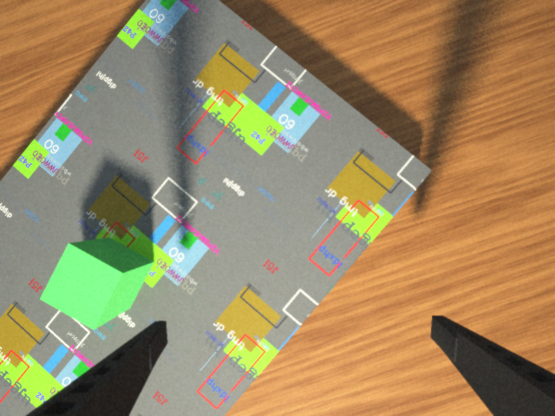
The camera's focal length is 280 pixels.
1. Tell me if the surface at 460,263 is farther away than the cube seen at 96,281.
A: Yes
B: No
A
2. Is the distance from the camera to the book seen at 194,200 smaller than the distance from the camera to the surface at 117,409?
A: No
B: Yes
A
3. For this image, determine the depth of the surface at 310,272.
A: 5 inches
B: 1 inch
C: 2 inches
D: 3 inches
A
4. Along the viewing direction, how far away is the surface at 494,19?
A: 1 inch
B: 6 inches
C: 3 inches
B
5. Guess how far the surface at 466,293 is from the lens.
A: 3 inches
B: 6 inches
B
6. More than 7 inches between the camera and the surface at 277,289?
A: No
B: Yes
A
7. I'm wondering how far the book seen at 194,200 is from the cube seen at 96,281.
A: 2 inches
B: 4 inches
A
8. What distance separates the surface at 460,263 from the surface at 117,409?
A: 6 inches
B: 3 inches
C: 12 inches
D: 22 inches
A
